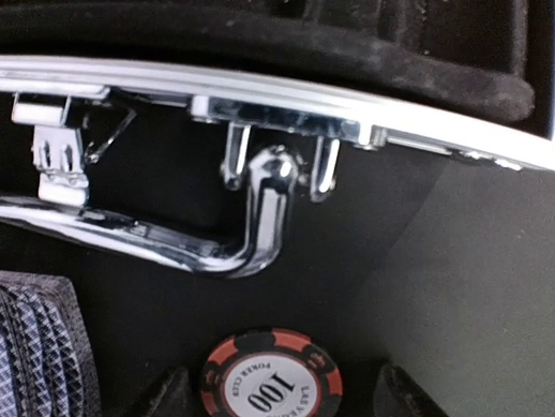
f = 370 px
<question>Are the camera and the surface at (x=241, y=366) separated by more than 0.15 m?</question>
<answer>No.</answer>
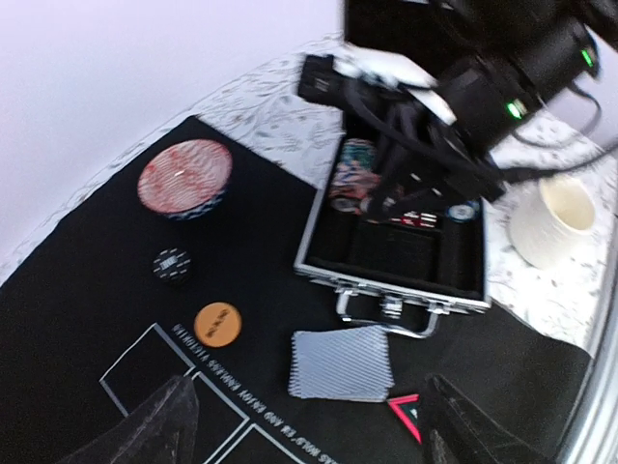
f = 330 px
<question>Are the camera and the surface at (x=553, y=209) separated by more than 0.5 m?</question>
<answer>No.</answer>
